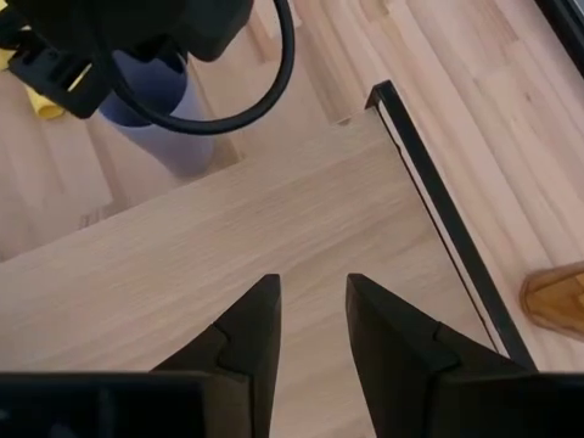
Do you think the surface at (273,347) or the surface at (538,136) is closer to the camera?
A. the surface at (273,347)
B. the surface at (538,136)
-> A
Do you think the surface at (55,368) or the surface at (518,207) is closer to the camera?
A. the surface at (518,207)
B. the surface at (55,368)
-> B
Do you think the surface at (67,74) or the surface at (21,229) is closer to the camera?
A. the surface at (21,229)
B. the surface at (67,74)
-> B
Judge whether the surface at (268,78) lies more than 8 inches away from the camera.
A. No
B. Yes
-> B
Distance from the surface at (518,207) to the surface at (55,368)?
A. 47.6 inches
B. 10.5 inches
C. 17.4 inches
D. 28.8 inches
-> C
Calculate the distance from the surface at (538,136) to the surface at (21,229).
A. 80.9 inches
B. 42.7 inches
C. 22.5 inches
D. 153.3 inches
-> C
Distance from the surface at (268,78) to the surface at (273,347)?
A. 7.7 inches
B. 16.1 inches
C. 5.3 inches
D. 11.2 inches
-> B
